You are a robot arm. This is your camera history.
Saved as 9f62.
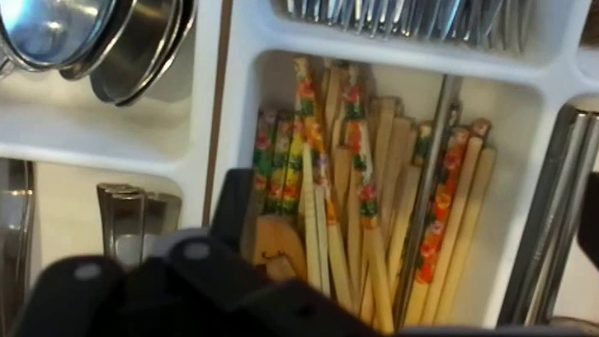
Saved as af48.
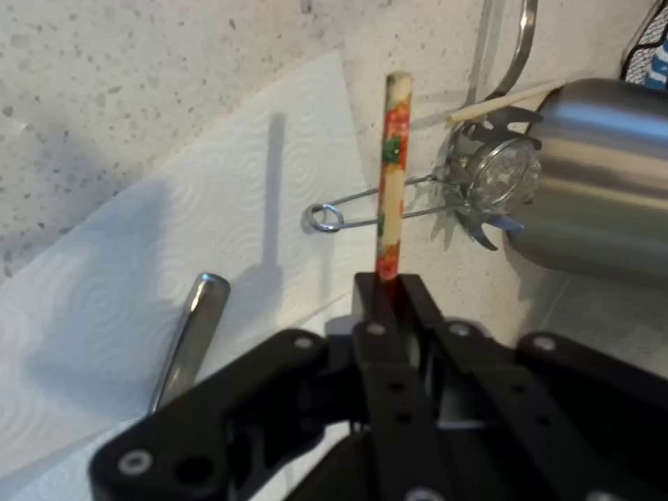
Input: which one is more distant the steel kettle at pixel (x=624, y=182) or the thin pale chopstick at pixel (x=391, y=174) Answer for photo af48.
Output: the steel kettle
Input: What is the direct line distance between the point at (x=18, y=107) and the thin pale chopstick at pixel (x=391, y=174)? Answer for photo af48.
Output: roughly 11.0 centimetres
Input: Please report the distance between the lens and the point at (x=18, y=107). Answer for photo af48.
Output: roughly 13.8 centimetres
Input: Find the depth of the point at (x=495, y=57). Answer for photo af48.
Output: roughly 33.7 centimetres
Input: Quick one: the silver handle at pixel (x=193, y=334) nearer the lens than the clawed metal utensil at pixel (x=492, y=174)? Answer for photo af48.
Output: yes
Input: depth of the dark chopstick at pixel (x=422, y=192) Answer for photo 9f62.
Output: roughly 27.3 centimetres
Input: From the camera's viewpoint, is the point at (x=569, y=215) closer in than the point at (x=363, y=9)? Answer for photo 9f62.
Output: no
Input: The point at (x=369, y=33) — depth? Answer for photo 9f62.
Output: roughly 22.7 centimetres
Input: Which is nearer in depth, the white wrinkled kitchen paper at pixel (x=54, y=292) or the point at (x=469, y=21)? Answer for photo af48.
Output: the white wrinkled kitchen paper at pixel (x=54, y=292)
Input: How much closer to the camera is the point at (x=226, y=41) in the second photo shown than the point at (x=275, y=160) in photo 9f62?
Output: 8.6 centimetres
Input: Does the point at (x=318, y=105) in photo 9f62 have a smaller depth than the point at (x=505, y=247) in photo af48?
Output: yes
